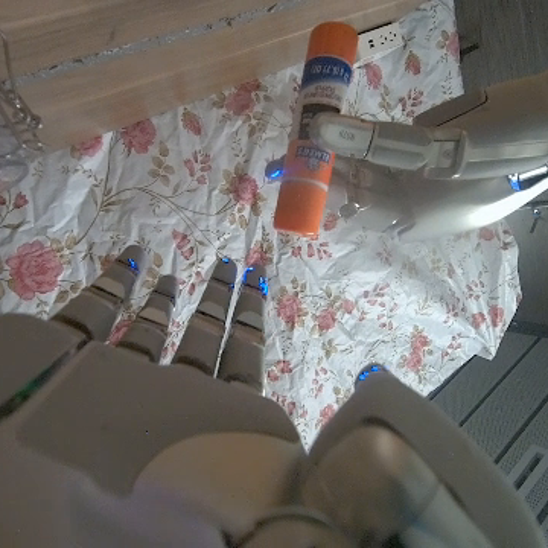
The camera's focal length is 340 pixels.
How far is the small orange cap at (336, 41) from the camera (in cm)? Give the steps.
Actual size ≈ 2.7 cm
Edges: (309, 38), (357, 45)
Size in pixels = √((357 − 309)² + (45 − 38)²) = 49 px
Depth = focal length × actual size ÷ size in pixels = 340 × 2.7 ÷ 49 = 18.7 cm
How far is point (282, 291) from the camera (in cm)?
68.9
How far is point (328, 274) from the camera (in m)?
0.72
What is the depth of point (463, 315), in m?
0.91
